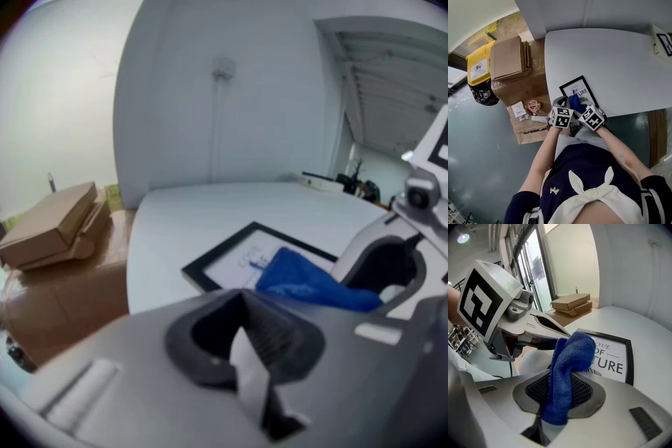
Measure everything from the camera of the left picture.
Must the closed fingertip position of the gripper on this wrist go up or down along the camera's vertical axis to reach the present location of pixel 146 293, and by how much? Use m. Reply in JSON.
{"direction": "down", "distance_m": 0.019}

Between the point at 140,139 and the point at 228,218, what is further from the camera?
the point at 140,139

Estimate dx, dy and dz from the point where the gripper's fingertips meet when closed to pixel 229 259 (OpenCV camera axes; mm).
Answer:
(-14, -10, 48)

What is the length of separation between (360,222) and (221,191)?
46.3cm

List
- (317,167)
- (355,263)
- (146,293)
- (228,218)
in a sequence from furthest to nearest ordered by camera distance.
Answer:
(317,167), (228,218), (146,293), (355,263)

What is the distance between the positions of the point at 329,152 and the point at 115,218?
1653 millimetres

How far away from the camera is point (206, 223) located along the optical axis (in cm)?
24.8

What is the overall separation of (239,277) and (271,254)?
0.059 m

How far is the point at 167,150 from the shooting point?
40.6cm

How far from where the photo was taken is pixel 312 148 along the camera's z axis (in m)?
0.822

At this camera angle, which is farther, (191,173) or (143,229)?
(191,173)

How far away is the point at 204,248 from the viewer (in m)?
0.188

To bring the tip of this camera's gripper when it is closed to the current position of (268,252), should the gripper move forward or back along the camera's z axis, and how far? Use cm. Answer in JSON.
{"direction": "forward", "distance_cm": 6.1}

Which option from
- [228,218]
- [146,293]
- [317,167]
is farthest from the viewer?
[317,167]

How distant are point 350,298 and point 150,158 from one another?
20.80 inches

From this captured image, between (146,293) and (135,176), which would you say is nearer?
(146,293)

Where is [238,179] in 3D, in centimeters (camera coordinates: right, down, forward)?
(6.8, -21.5, 61.7)

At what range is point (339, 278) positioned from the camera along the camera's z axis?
0.080m

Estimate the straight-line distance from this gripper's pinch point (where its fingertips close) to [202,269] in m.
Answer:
0.054

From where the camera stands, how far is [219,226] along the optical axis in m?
0.238

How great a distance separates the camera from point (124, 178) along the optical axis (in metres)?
0.356

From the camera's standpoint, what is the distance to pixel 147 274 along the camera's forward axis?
143 mm

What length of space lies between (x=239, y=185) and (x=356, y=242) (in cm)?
49.6

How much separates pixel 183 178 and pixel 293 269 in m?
0.494

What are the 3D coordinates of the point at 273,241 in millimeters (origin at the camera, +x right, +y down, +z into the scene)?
(75, 26, 191)

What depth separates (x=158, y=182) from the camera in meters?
0.435

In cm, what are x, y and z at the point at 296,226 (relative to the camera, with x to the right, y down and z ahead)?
(14.6, 0.6, 24.4)
